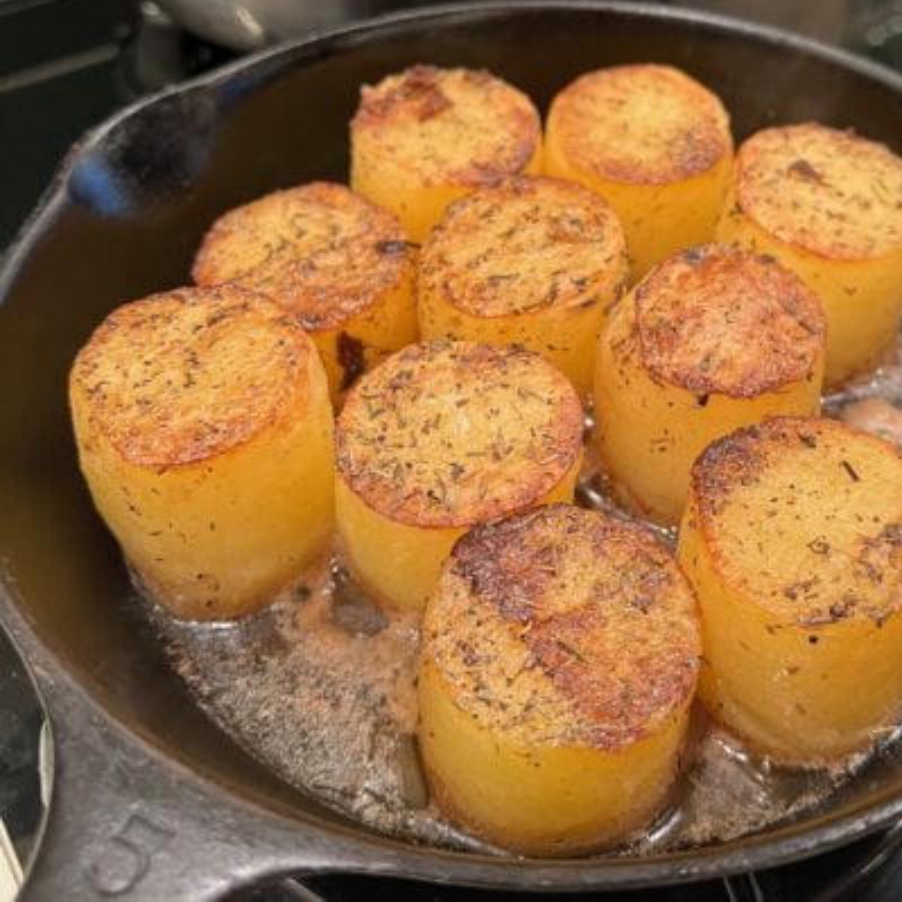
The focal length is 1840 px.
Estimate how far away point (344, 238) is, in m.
0.347
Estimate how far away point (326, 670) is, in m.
0.311
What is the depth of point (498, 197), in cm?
35.1
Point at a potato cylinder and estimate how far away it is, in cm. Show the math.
Pixel: (554, 679)
Opposite edges: (536, 851), (577, 512)
Span in pixels = sqrt((577 - 536)^2 + (851 - 512)^2) = 341 px
True span ≈ 5.1 cm
Depth = focal length * true span / span in pixels = 1840 * 5.1 / 341 = 27.5 cm
